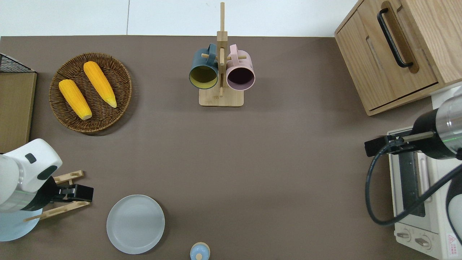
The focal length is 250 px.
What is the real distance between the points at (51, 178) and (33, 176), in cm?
8.1
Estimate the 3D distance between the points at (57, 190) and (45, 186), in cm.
3.3
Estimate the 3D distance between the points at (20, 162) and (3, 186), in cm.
5.3
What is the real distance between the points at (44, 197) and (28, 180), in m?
0.074
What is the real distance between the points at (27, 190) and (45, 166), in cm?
4.5
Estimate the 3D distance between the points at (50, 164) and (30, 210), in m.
0.115
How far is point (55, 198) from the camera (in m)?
0.504
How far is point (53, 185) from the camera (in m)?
0.484
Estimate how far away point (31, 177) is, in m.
0.408
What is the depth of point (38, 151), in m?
0.432
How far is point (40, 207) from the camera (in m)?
0.468
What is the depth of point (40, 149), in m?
0.434
